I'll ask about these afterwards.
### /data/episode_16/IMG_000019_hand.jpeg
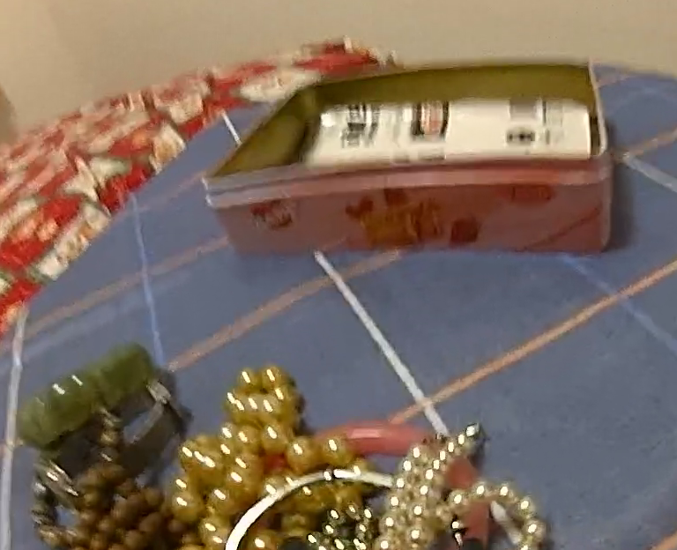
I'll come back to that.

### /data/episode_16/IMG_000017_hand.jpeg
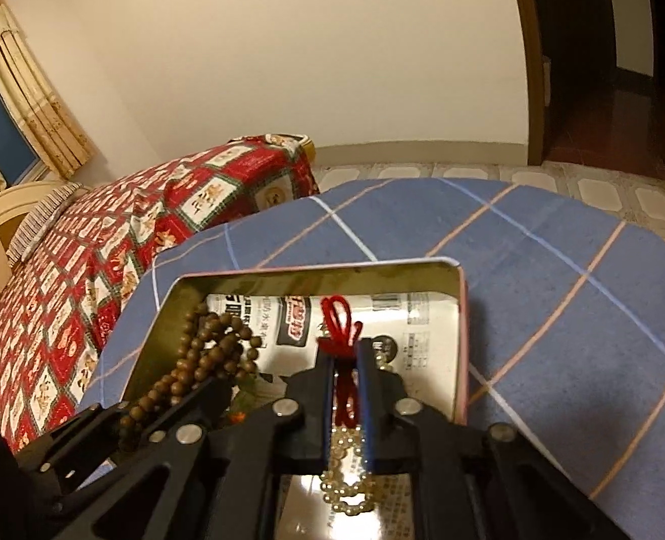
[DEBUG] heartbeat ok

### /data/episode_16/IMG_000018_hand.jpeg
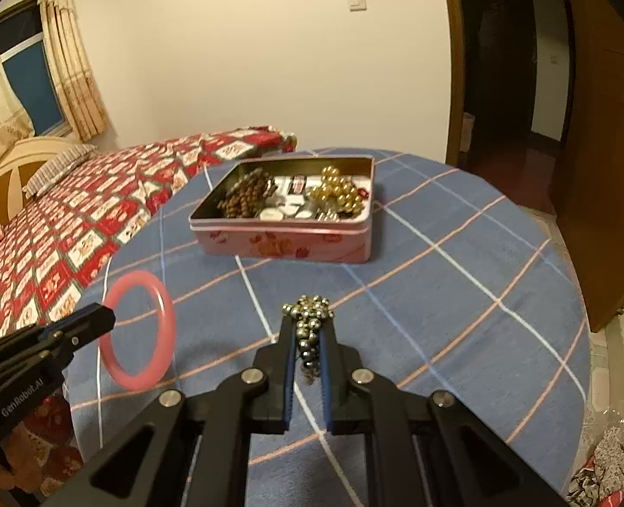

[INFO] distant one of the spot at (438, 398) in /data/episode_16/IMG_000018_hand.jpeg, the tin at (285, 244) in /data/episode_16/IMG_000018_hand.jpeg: the tin at (285, 244) in /data/episode_16/IMG_000018_hand.jpeg
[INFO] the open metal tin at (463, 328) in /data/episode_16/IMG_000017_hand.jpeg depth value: 5 in
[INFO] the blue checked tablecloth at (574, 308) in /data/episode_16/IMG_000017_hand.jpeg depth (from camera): 5 in
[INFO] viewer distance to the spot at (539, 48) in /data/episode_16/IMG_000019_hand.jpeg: 51 in
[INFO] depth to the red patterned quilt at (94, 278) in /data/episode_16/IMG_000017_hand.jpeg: 15 in
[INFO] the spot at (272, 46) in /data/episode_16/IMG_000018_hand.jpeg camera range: 45 in
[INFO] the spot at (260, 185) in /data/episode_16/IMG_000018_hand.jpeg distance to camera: 13 in
